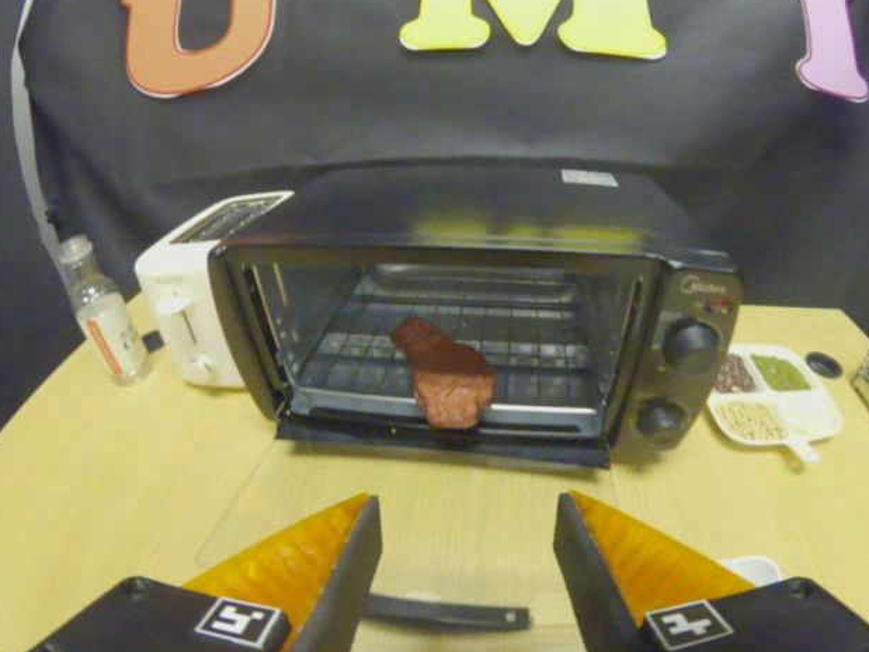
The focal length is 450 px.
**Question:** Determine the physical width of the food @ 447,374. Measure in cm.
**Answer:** Best guess: 6 cm.

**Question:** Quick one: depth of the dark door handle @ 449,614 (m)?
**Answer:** 0.20 m or so.

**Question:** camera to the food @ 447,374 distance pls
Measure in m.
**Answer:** The food @ 447,374 sits about 0.33 m away.

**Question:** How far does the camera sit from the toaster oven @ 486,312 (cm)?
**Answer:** Its depth is about 45 cm.

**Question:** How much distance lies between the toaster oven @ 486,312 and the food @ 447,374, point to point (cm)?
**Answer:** roughly 14 cm

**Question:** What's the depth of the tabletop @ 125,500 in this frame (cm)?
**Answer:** It's roughly 26 cm from the lens.

